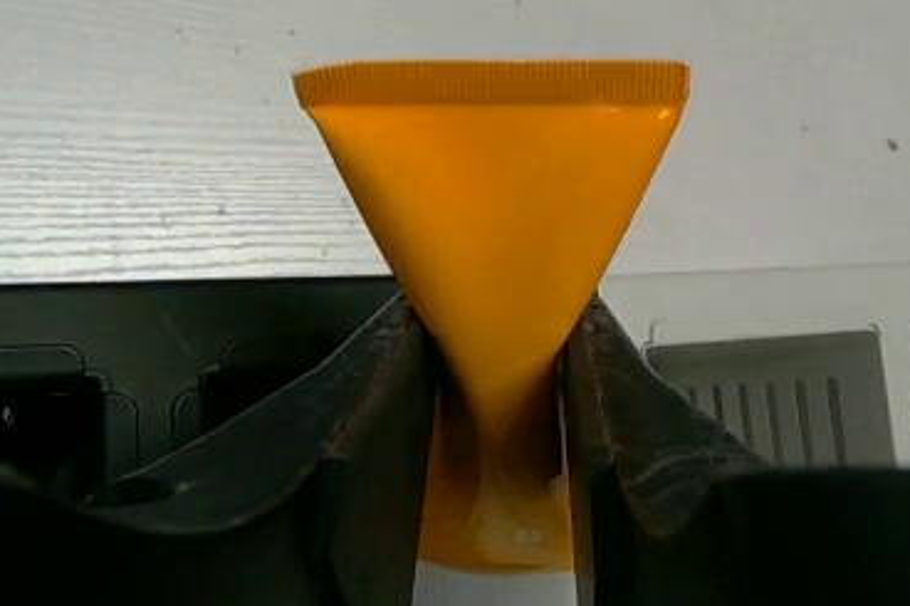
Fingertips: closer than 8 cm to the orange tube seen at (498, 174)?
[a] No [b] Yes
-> b
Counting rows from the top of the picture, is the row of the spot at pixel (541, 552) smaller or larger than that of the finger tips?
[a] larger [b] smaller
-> a
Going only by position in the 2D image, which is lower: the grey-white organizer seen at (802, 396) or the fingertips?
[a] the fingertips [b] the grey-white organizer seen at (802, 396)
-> b
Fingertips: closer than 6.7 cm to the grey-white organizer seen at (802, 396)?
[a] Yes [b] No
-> b
